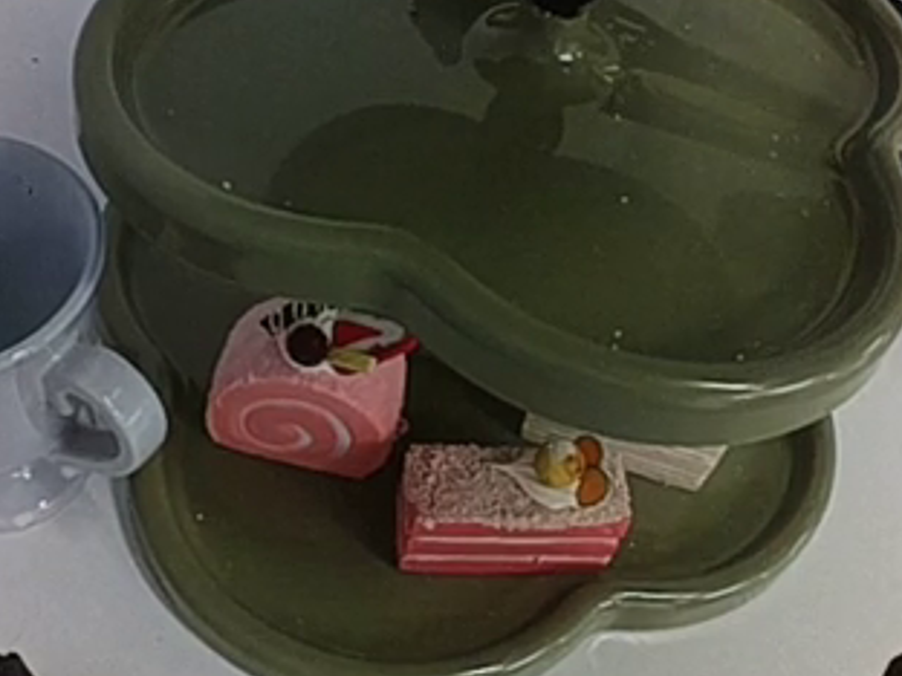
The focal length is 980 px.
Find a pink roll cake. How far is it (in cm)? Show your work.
Location: (325, 420)
Endpoints: (222, 360), (396, 437)
Size in pixels = √((396 - 222)² + (437 - 360)²) = 190 px
Actual size ≈ 5.7 cm
Distance = focal length · actual size / size in pixels = 980 · 5.7 / 190 = 29.4 cm
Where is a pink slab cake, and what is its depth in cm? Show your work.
Location: (472, 521)
Endpoints: (400, 509), (628, 509)
Size in pixels = 628 - 400 = 228 px
Actual size ≈ 6.7 cm
Distance = focal length · actual size / size in pixels = 980 · 6.7 / 228 = 28.8 cm
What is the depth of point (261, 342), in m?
0.284
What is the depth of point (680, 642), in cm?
28.5
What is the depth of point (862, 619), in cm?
30.0
